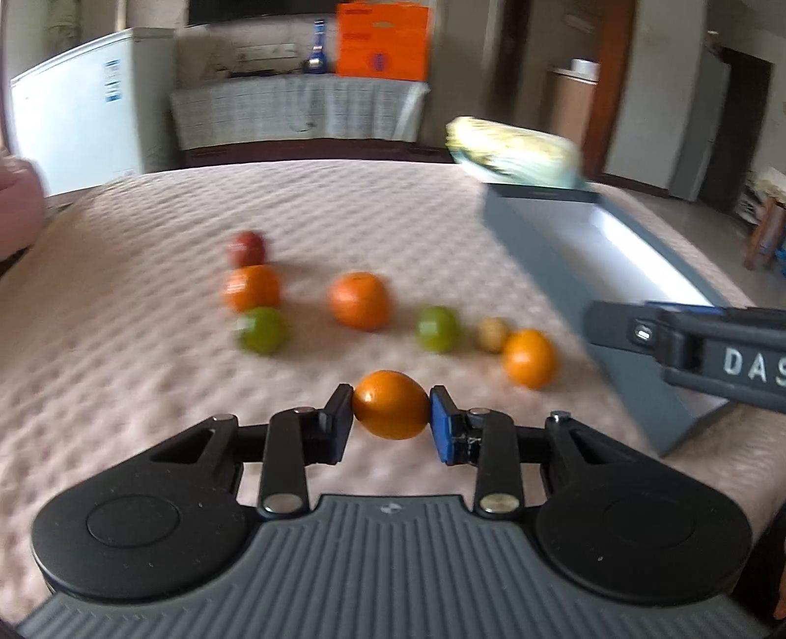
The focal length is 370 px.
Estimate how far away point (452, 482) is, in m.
0.16
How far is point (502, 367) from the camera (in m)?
0.22
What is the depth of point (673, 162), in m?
2.27
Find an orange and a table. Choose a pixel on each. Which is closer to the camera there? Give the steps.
Orange: pixel (391, 403), depth: about 13.8 cm
Table: pixel (148, 344), depth: about 20.5 cm
Comparison: 13.8 < 20.5
Answer: orange
